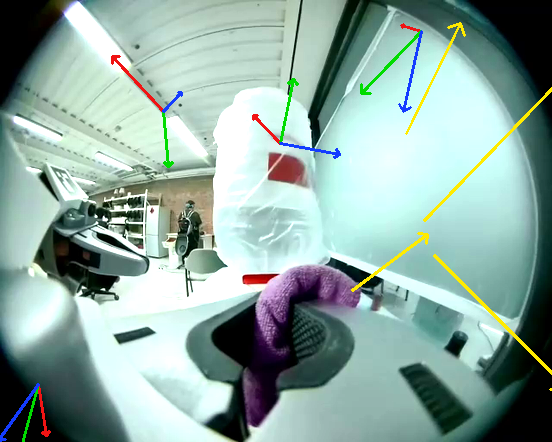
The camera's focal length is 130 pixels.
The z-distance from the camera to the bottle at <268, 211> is 21 cm.
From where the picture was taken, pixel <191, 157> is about 281 cm away.
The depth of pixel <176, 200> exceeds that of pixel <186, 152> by 79 cm.
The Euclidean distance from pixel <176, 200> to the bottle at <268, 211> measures 439 cm.
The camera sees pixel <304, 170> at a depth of 23 cm.
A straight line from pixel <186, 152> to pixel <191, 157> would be 25 cm long.
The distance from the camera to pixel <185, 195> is 336 cm.
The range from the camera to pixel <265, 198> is 21 cm.
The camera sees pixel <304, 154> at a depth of 23 cm.
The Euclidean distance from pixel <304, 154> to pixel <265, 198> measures 12 cm.
